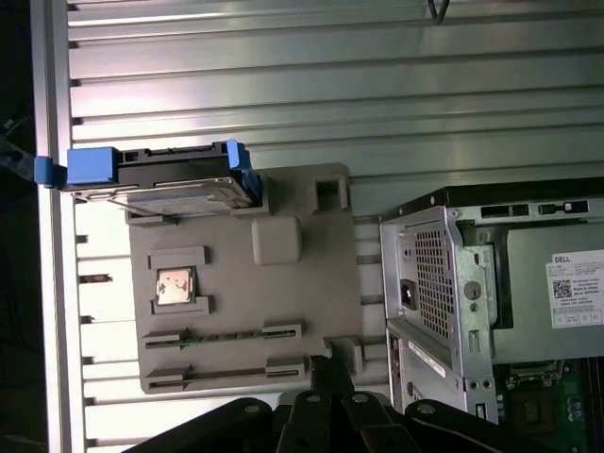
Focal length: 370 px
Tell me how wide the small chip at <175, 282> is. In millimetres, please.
34 millimetres
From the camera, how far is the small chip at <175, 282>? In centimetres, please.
35.2 centimetres
